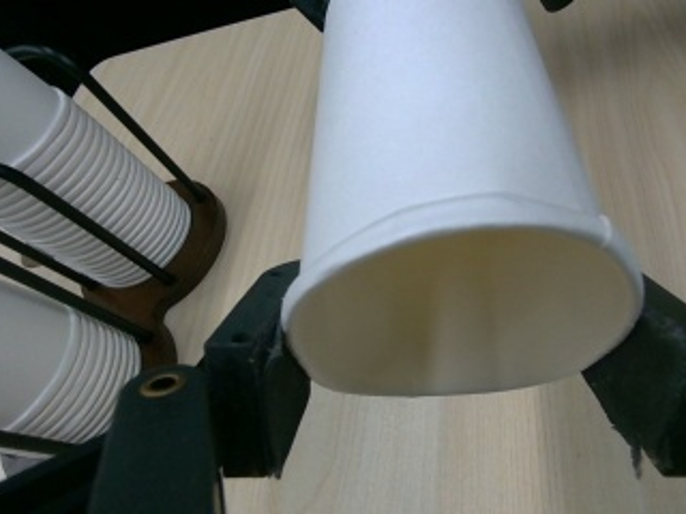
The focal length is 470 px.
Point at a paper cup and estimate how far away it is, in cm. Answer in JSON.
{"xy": [517, 283], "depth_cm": 6.8}
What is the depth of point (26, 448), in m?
0.200
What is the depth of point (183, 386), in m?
0.065
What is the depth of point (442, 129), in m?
0.065
